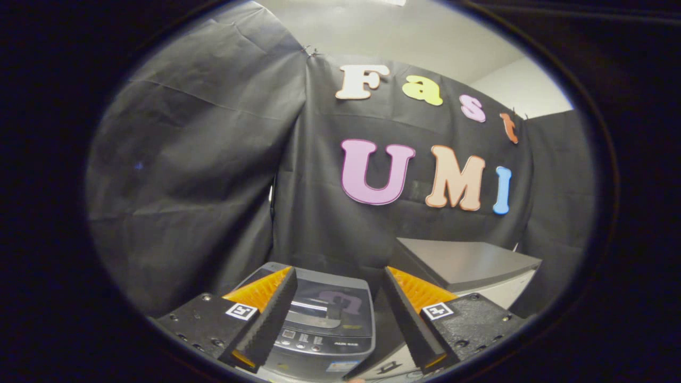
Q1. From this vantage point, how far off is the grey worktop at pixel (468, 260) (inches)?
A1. ~10.9 inches.

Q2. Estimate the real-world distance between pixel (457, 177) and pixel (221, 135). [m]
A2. ~0.911 meters.

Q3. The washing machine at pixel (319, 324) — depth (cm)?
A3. ~29.8 centimeters.

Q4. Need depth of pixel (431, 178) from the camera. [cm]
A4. ~67.4 centimeters.

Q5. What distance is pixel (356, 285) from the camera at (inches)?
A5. ~19.5 inches.

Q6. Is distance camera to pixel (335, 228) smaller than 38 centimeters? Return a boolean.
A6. False

